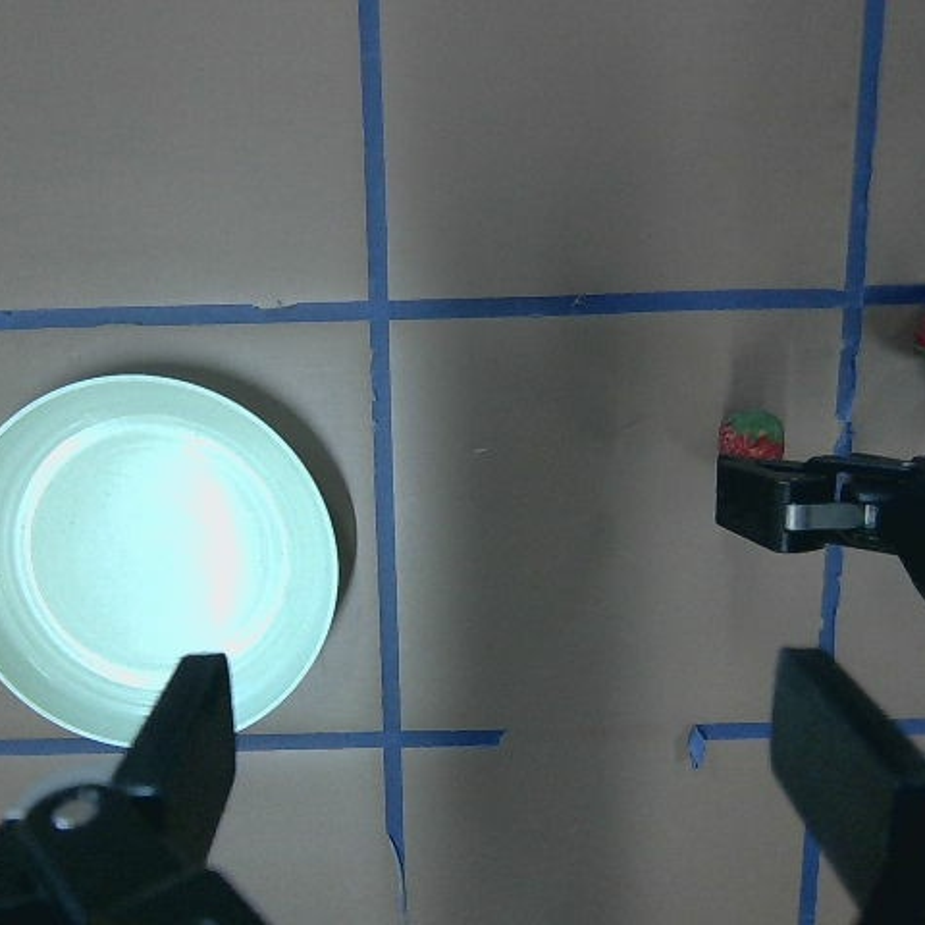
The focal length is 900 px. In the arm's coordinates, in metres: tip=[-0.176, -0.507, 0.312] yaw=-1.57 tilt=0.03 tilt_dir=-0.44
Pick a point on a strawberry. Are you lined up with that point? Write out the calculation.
Strawberry: at (752, 434)
Where the gripper would land: (463, 428)
Offset right in the image ≈ 0.141 m
Offset up in the image ≈ -0.002 m
Image right, in the arm's axes = (cos(yaw), sin(yaw)) = (cos(-1.57), sin(-1.57)) = (0.001, -1.000)
Image up, in the arm's axes = (-sin(yaw), cos(yaw)) = (1.000, 0.001)
Move = offset right × image right + offset up × image up = 0.141 × (0.001, -1.000) + (-0.002) × (1.000, 0.001) = (-0.002, -0.141) m
Target = tip + move = (-0.176, -0.507) + (-0.002, -0.141) = (-0.178, -0.648) m
Length of the move = √((-0.002)² + (-0.141)²) = 0.141 m
Lined up (within 0.02 m)? 0.141 ≥ 0.02, so no
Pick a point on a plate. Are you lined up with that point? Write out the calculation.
Plate: at (139, 525)
Where the gripper would land: (463, 428)
Offset right in the image ≈ -0.170 m
Offset up in the image ≈ -0.048 m
Image right, in the arm's axes = (cos(yaw), sin(yaw)) = (cos(-1.57), sin(-1.57)) = (0.001, -1.000)
Image up, in the arm's axes = (-sin(yaw), cos(yaw)) = (1.000, 0.001)
Move = offset right × image right + offset up × image up = -0.170 × (0.001, -1.000) + (-0.048) × (1.000, 0.001) = (-0.048, 0.170) m
Target = tip + move = (-0.176, -0.507) + (-0.048, 0.170) = (-0.224, -0.337) m
Length of the move = √((-0.048)² + 0.170²) = 0.177 m
Lined up (within 0.02 m)? 0.177 ≥ 0.02, so no
